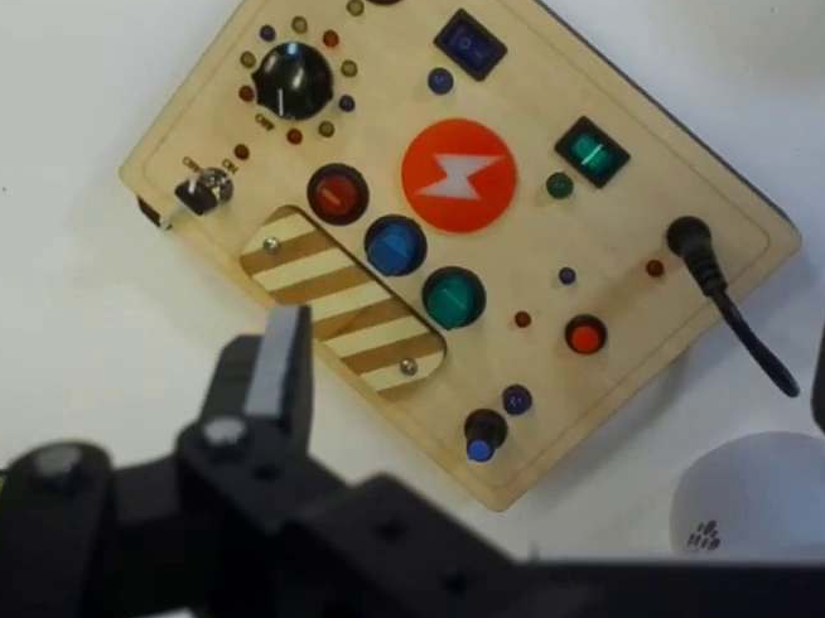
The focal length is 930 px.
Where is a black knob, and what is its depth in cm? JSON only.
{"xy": [293, 81], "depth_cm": 31.9}
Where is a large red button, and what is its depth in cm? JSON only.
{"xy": [456, 159], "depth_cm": 31.3}
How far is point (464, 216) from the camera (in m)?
0.32
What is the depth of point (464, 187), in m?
0.32
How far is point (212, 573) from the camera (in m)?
0.12
